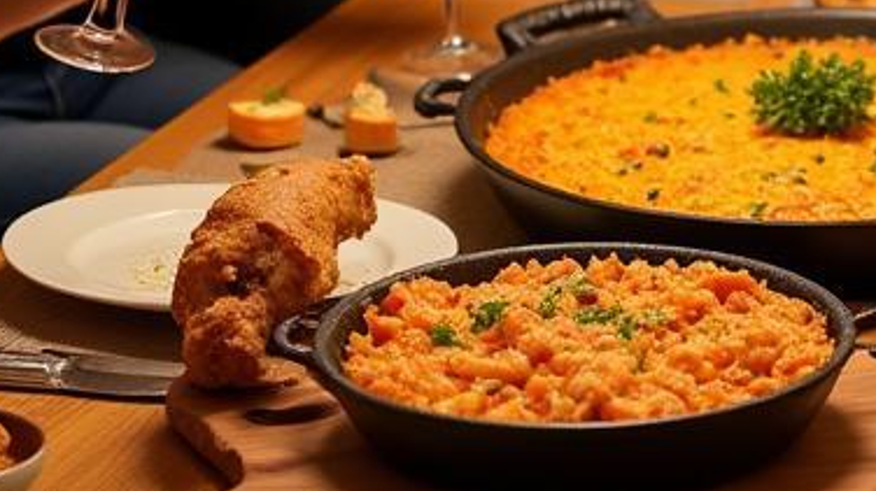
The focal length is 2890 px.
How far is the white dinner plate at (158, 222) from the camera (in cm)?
181.0
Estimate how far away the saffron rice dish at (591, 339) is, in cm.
151.6
